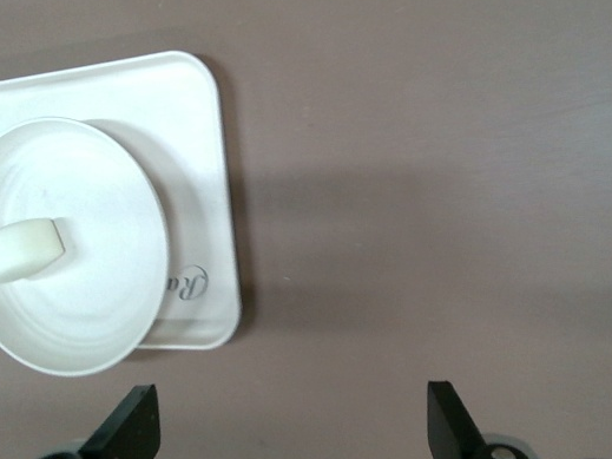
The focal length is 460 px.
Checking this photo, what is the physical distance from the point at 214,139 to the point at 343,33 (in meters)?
0.12

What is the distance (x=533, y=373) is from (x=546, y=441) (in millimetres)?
49

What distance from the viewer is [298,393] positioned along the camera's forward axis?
34.8 centimetres

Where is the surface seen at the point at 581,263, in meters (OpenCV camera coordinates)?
(0.174, 0.022, 0.280)

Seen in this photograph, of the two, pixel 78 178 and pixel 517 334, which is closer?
pixel 517 334

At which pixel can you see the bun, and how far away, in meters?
[19, 248], 0.358 meters

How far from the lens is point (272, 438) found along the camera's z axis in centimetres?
35.9

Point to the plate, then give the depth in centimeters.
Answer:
(97, 295), 38.2 centimeters

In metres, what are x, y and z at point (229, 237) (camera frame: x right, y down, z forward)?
(-0.057, 0.006, 0.343)

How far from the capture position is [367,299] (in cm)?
32.3

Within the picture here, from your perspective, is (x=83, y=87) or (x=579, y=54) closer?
(x=579, y=54)

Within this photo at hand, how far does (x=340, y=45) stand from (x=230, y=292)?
19.4 cm

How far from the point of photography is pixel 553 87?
0.27 meters

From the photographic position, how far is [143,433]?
0.14 meters

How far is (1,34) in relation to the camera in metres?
0.38

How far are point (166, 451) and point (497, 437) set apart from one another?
0.27m

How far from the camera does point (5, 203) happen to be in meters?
0.40

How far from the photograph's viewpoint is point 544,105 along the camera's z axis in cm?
27.4

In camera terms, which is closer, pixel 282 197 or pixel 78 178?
pixel 282 197
